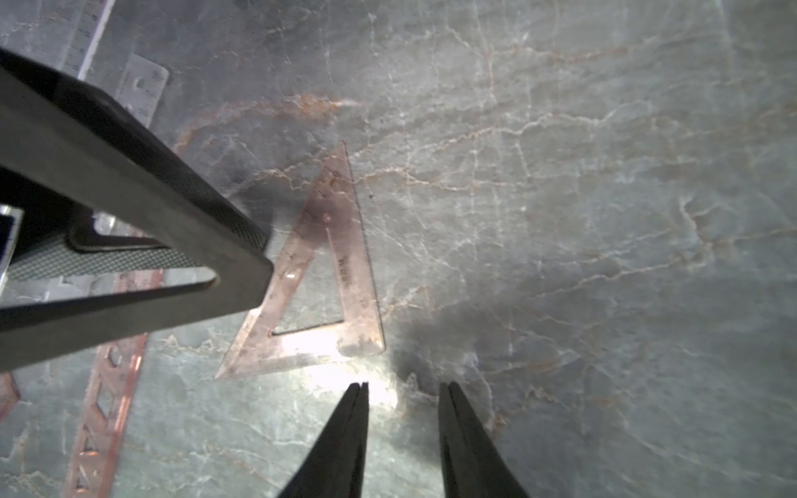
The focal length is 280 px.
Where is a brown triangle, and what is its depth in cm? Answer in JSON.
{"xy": [345, 266], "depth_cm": 12.3}
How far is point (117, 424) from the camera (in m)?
0.15
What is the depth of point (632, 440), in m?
0.10
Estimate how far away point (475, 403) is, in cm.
10.7
